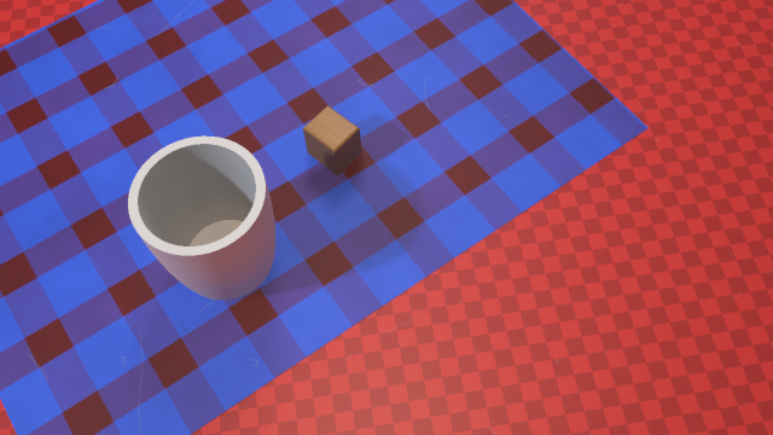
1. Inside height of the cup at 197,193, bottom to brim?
62 mm.
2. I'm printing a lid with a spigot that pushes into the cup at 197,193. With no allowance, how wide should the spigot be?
51 mm.
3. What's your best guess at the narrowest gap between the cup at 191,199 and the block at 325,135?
43 mm.
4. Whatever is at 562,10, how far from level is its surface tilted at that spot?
0 degrees.
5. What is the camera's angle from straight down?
28 degrees.
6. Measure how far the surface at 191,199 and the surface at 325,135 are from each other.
74 mm.
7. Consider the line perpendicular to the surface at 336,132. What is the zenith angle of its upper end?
0 degrees.
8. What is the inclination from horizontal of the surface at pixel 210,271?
88 degrees.
